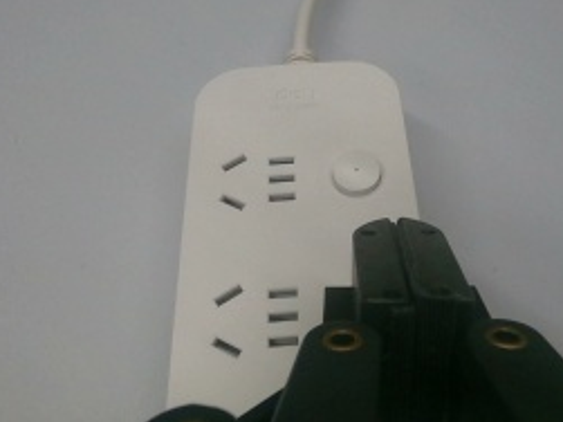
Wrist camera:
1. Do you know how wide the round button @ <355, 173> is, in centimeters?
1.5 cm
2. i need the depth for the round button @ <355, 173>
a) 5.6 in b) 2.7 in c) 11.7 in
a
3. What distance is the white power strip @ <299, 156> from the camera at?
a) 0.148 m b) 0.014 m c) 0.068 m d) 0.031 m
a
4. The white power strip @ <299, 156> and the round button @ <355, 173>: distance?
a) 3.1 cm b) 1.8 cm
b
